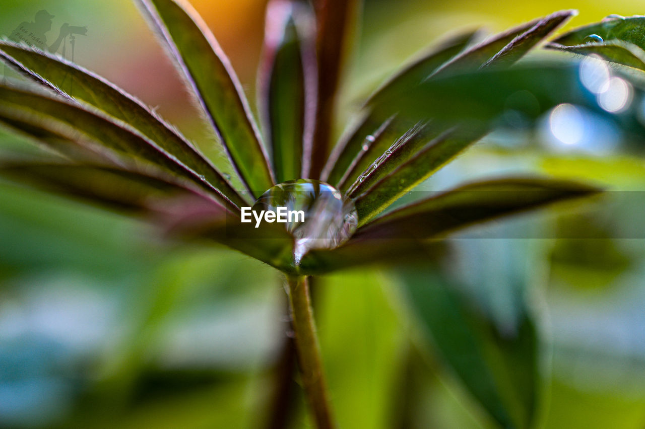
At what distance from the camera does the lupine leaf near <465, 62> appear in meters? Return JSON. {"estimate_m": 0.064}
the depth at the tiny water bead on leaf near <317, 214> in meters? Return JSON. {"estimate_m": 0.061}
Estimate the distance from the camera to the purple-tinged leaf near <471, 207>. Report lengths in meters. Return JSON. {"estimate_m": 0.059}
